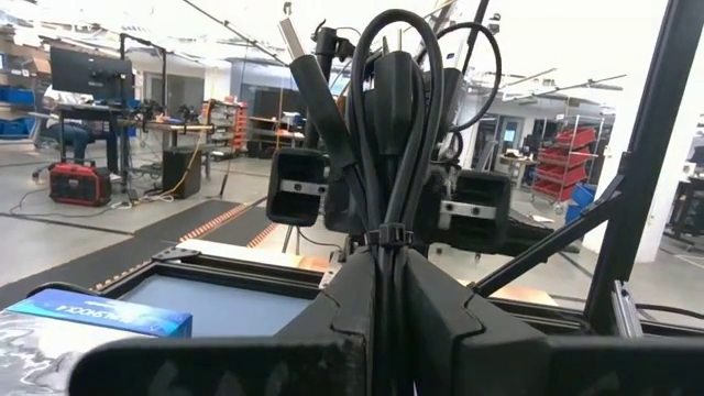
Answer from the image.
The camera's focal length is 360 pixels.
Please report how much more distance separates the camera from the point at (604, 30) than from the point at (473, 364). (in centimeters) How much farther the point at (604, 30) is than the point at (473, 364) from the camera: 405.6 centimetres.
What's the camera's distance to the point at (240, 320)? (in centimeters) The point at (240, 320) is at a depth of 50.4 centimetres.
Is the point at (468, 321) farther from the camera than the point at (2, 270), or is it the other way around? In this photo, of the point at (468, 321) and the point at (2, 270), the more distant one is the point at (2, 270).
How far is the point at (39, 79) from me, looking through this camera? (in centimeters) Relative to the camera, the point at (39, 79) sits at a depth of 428.4 centimetres.
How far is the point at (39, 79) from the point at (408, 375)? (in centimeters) As the crow flies, the point at (39, 79) to the point at (408, 375) is 589.8 centimetres.
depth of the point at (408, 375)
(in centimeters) The distance from the camera to the point at (408, 375) is 8.7 centimetres.
